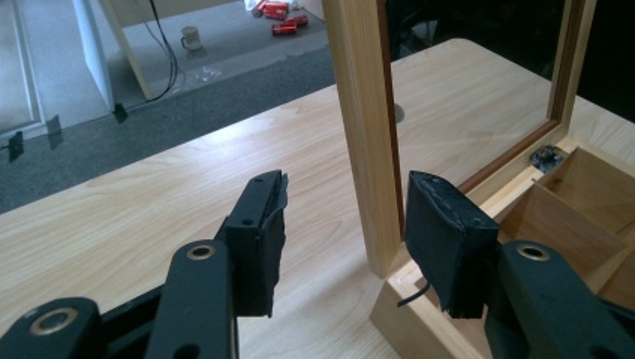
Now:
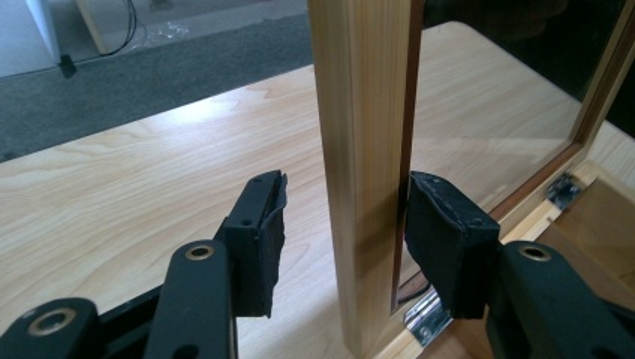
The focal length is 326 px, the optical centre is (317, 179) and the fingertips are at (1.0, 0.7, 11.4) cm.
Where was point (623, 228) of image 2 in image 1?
[607, 187]
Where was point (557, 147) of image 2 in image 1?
[538, 124]
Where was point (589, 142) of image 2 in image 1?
[566, 118]
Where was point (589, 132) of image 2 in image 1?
[562, 109]
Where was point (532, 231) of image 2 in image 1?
[517, 189]
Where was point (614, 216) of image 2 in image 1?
[598, 178]
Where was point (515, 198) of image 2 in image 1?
[499, 162]
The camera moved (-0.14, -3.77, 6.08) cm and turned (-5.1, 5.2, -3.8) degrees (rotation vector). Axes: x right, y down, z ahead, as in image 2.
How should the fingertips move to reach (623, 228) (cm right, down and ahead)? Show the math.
Match in image 1: (607, 187)
Lens distortion: small
Without the rotation = (607, 187) rotated by (5.1, -5.2, 3.8) degrees = (558, 175)
Shift in x = 558 - 623 = -65 px
Pixels from centre = 558 - 317 = 241 px
Depth = (focal length * move right - pixels from centre * move ahead) / shift = (326 * (-0.14) - 241 * 6.08) / (-65) = (-45.64 - 1465.28) / (-65) = -1510.92 / (-65) = 23.2 cm
Right of the camera: about 22.0 cm
Down from the camera: about 3.5 cm
Offset = (right, down, depth) - fingertips = (22.0, 3.5, 23.2) - (1.0, 0.7, 11.4) = (21.0, 2.8, 11.8) cm
Is that point where the fingertips would close? no
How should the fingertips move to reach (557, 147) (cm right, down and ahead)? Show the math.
Match in image 1: (538, 124)
Lens distortion: small
Without the rotation = (538, 124) rotated by (5.1, -5.2, 3.8) degrees = (504, 111)
Shift in x = 504 - 557 = -53 px
Pixels from centre = 504 - 317 = 187 px
Depth = (focal length * move right - pixels from centre * move ahead) / shift = (326 * (-0.14) - 187 * 6.08) / (-53) = (-45.64 - 1136.96) / (-53) = -1182.6 / (-53) = 22.3 cm
Right of the camera: about 16.7 cm
Down from the camera: about -2.3 cm
Offset = (right, down, depth) - fingertips = (16.7, -2.3, 22.3) - (1.0, 0.7, 11.4) = (15.7, -3.0, 10.9) cm
Is that point where the fingertips would close? no
